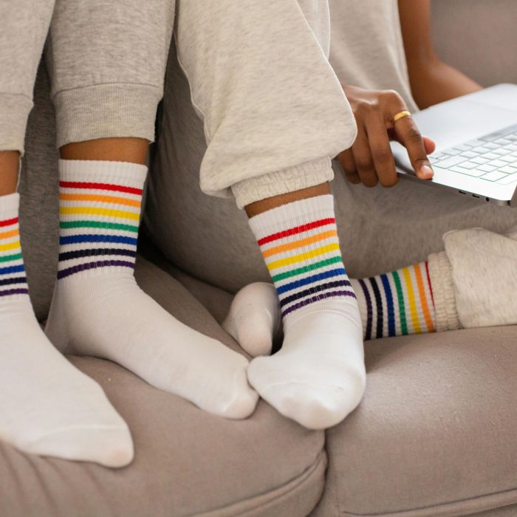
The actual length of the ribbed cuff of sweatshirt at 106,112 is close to 9.8 cm.
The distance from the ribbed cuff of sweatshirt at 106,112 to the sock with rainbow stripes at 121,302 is 18.4 cm.
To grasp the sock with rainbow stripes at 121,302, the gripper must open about 9.7 cm.
